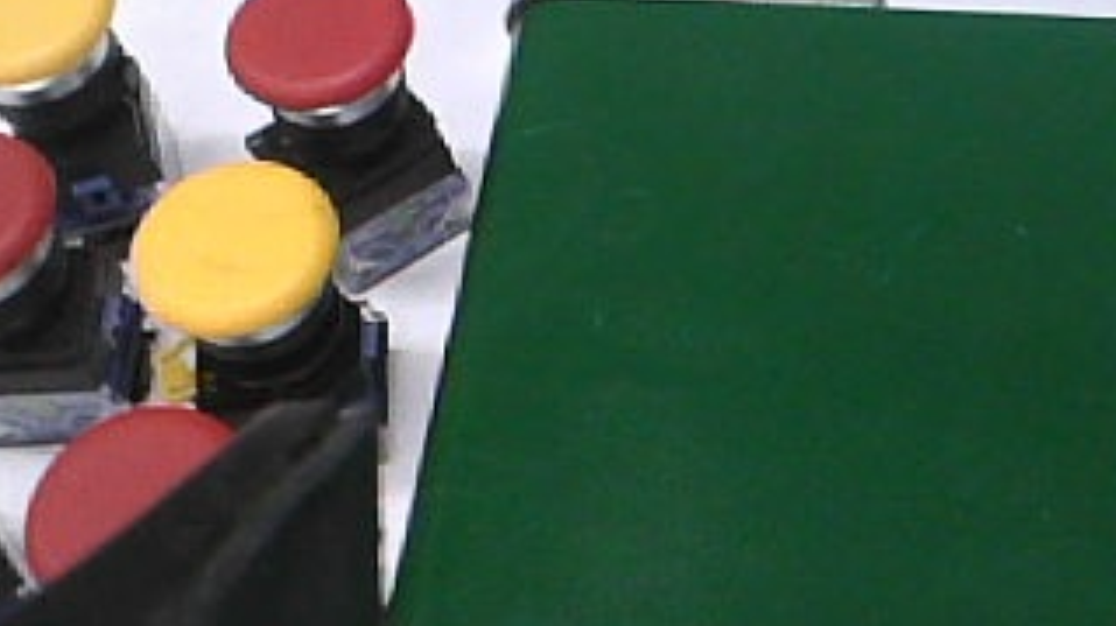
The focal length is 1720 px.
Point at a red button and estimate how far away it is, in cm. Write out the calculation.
Location: (323, 29)
Endpoints: (229, 38), (411, 38)
Apparent span = 411 − 229 = 182 px
True span ≈ 3.7 cm
Distance from the camera = focal length × true span / apparent span = 1720 × 3.7 / 182 = 35.0 cm
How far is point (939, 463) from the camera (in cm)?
30.2
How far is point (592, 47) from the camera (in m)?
0.357
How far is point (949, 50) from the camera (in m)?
0.355
